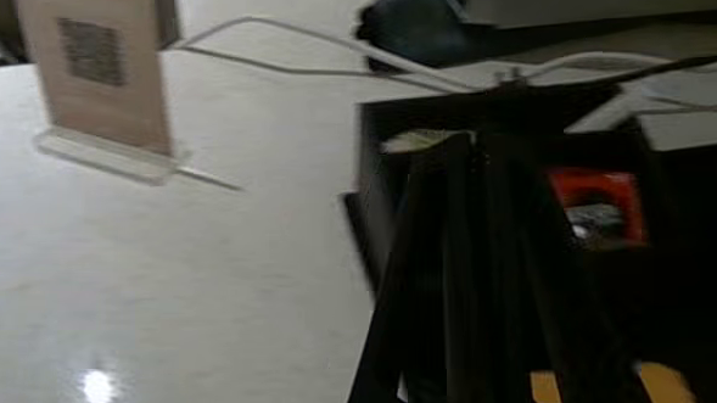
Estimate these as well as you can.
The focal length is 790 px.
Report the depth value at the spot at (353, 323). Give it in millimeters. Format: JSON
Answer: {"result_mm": 424}
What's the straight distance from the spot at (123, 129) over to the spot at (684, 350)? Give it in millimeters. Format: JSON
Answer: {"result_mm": 378}
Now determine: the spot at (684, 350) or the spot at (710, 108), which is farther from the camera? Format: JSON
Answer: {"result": "spot at (710, 108)"}
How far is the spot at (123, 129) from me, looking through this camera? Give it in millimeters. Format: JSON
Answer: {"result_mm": 531}
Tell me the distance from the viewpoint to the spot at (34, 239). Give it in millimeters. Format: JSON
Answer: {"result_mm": 470}
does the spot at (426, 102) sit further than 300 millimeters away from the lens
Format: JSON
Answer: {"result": true}
